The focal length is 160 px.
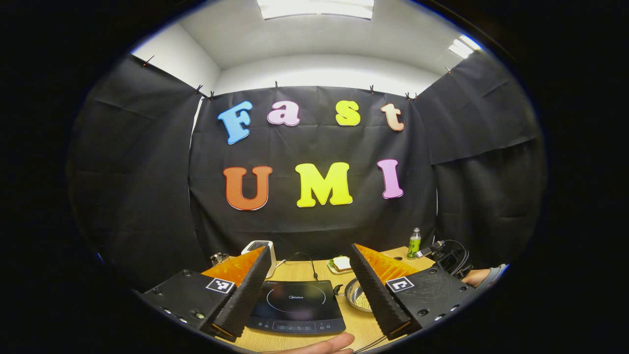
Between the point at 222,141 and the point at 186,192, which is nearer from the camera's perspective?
the point at 186,192

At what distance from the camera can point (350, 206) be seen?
3.039 ft

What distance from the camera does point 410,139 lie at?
3.360ft

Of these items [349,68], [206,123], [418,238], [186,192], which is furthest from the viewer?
[349,68]

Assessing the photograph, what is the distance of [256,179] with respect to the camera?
0.906 metres

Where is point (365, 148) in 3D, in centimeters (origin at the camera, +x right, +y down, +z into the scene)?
(34.9, -23.5, 99.8)

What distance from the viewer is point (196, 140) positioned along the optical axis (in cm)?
86.8

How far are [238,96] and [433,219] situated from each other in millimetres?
1908

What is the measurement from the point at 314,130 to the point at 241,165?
549 mm

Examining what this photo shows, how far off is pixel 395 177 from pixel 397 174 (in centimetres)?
3.1

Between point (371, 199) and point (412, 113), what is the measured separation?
98.7cm

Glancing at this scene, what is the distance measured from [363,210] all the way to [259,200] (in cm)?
63.2

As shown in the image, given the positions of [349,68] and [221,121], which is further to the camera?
[349,68]

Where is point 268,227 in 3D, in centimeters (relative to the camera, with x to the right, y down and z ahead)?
(-26.5, 32.1, 85.4)

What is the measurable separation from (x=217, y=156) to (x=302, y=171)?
1.908 feet

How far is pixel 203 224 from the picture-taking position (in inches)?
30.41

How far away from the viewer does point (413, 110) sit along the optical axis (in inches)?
43.46

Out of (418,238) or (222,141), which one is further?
(222,141)

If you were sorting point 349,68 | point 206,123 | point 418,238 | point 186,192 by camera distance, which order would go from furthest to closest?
point 349,68
point 206,123
point 186,192
point 418,238

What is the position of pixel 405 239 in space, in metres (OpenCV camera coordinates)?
(0.640, 0.477, 0.888)

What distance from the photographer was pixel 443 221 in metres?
0.823

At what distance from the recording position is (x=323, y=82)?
130.8 centimetres

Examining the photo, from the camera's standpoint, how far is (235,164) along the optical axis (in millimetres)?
905
